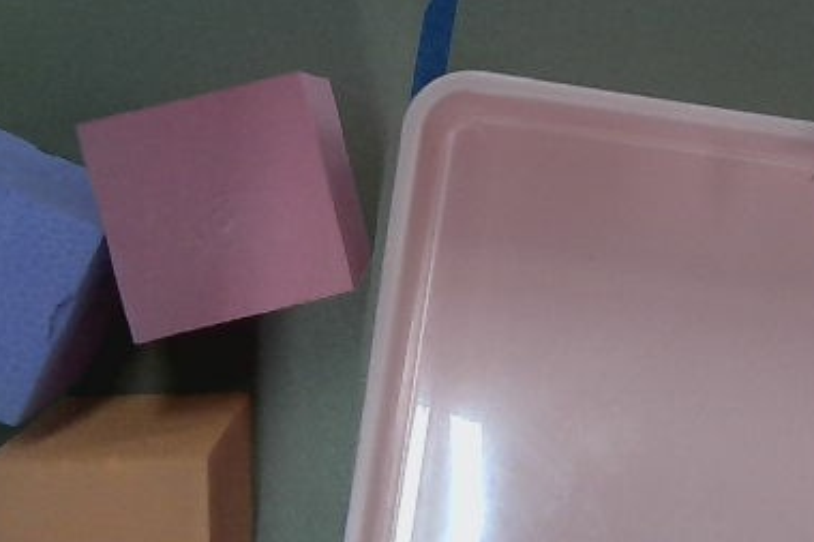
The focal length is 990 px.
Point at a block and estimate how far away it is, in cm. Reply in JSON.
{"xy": [225, 189], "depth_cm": 26.1}
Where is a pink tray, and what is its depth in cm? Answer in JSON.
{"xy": [744, 403], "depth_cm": 33.3}
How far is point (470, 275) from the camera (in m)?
0.324
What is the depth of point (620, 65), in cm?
32.0
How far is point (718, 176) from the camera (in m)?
0.325
